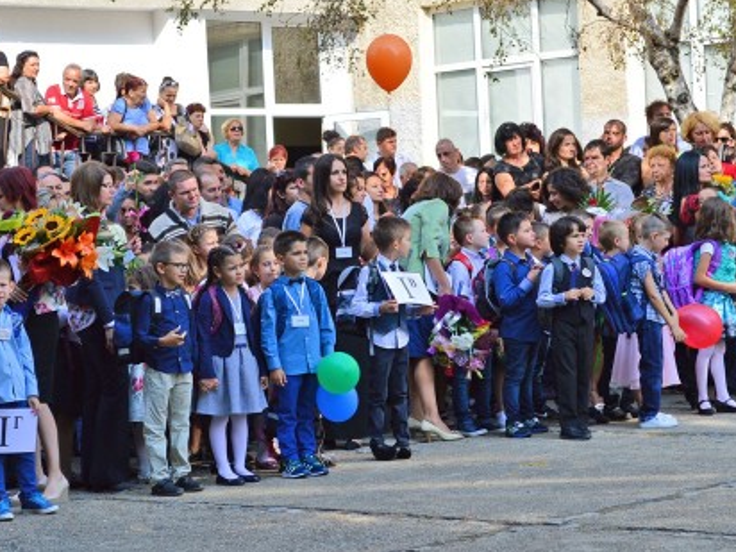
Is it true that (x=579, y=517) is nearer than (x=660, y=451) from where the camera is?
Yes

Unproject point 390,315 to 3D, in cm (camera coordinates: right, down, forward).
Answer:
(14, 25, 1263)

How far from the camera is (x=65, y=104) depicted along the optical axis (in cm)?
1939

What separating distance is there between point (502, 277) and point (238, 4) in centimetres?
1339

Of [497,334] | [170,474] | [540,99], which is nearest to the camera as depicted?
[170,474]

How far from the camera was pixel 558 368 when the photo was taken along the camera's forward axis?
43.1 feet

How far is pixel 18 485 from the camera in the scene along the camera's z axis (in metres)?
11.4

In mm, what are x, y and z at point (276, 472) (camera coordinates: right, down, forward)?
(-570, 1216, 12377)

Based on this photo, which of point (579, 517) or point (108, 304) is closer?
point (579, 517)

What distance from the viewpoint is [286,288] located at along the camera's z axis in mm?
12081

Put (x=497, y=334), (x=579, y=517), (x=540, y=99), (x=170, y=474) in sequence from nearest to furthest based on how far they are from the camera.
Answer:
(x=579, y=517)
(x=170, y=474)
(x=497, y=334)
(x=540, y=99)

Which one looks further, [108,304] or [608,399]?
[608,399]

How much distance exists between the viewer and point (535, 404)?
14025mm

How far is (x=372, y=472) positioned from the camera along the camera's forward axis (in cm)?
1194

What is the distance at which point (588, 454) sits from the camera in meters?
12.2

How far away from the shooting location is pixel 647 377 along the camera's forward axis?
1367 centimetres

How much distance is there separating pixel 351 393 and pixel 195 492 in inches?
46.4

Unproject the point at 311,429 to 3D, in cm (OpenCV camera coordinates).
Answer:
(-34, 93, 1205)

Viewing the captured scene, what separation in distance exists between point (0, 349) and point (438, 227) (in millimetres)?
4248

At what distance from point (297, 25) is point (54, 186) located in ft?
47.5

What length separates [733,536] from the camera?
8.89m

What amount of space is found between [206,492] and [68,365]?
1.15 m

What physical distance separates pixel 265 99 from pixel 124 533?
58.8ft
